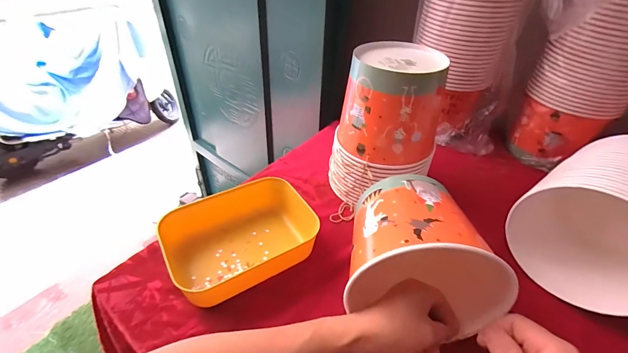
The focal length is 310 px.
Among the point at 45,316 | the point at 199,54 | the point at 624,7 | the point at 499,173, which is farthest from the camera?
the point at 45,316

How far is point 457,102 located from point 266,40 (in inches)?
18.64

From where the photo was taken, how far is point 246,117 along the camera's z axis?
98.9cm

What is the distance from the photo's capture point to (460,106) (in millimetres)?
632

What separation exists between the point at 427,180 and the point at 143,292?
0.38 m

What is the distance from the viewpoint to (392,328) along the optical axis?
0.954ft

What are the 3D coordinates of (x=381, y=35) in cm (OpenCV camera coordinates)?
(13.9, -28.8, 62.9)

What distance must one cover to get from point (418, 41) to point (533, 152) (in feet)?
1.06

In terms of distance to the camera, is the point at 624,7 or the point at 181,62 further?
the point at 181,62

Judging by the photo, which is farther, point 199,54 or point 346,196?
point 199,54

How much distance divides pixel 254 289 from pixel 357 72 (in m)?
0.33

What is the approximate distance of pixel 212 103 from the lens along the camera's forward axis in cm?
126.5

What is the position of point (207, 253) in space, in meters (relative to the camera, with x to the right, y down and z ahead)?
(-0.148, 0.107, 0.427)

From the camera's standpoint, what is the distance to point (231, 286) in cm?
36.1

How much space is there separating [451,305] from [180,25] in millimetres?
1114

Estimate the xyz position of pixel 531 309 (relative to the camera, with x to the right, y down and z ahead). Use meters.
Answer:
(0.297, 0.182, 0.421)

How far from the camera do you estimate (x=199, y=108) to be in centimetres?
125.3

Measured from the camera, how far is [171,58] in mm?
1129

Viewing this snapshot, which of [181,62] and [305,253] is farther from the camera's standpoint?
[181,62]

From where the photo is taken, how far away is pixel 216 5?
981 mm

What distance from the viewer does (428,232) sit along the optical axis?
28.9cm

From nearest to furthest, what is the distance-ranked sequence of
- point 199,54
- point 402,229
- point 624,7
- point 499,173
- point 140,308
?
point 402,229 < point 140,308 < point 624,7 < point 499,173 < point 199,54

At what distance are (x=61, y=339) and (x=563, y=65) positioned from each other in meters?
1.68
